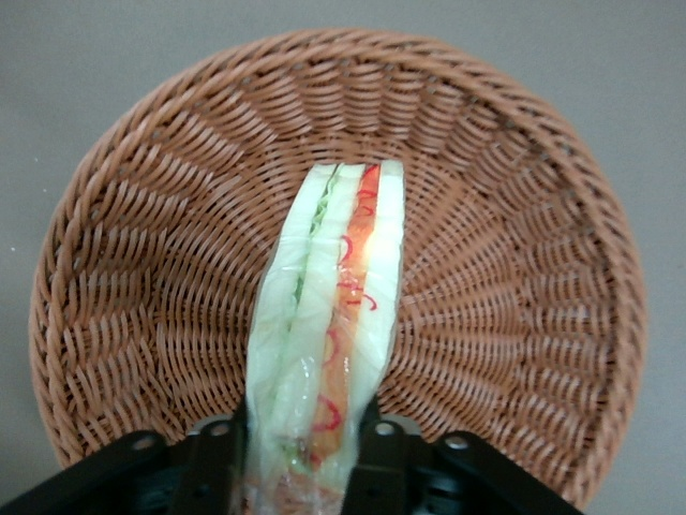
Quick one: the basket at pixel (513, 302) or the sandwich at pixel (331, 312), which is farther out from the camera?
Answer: the basket
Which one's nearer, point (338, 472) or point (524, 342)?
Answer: point (338, 472)
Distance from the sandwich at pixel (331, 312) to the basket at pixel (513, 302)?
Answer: 14.4 cm
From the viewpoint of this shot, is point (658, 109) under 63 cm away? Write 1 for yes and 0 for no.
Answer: 1
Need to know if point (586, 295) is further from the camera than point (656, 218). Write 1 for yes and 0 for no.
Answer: 0
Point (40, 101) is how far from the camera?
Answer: 23.3 cm
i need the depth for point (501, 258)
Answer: 23.9 cm
